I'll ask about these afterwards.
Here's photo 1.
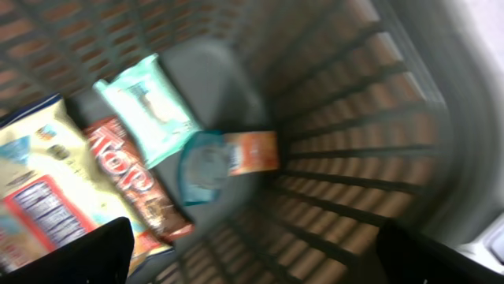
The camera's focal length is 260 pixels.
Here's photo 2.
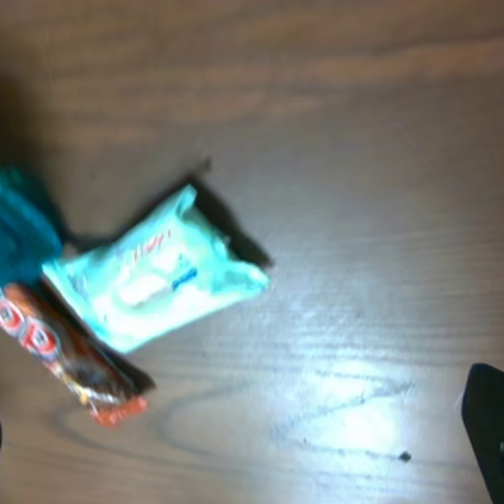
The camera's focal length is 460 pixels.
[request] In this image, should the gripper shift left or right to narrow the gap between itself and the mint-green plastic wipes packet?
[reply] left
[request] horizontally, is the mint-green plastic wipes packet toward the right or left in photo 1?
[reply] left
